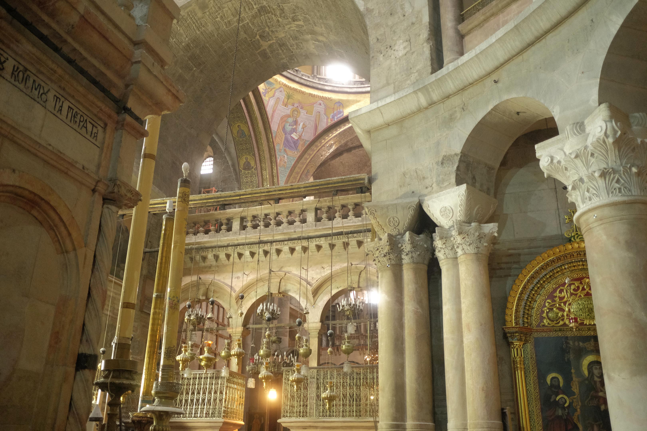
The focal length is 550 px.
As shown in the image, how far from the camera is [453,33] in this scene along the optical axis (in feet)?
23.9

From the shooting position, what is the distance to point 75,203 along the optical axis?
2559mm

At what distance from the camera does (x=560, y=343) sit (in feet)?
21.0

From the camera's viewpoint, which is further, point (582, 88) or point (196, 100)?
point (196, 100)

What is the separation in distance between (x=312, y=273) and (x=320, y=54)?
15.6 feet

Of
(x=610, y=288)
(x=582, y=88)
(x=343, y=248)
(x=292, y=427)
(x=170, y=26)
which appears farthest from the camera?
(x=343, y=248)

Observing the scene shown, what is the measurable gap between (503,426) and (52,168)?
16.5ft

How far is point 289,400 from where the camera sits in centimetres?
987

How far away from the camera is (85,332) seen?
2.52 metres

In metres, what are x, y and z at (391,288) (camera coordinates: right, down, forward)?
(0.82, 0.87, 6.64)

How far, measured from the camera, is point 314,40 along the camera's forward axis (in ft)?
38.1

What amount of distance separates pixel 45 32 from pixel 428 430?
523 cm

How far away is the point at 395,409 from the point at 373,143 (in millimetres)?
3384

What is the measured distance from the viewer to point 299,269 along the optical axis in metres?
11.9

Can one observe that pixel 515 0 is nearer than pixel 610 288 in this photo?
No

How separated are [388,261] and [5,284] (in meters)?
4.91

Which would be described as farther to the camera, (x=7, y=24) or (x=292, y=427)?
(x=292, y=427)

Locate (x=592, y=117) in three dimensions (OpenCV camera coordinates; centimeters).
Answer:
(237, -86, 488)

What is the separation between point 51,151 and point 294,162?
15.3 m

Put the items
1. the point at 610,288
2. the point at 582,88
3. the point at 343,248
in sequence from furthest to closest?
the point at 343,248
the point at 582,88
the point at 610,288

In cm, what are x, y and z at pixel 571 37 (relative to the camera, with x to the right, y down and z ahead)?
(244, -176, 548)

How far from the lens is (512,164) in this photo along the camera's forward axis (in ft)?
24.2

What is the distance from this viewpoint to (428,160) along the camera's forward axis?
6.77m
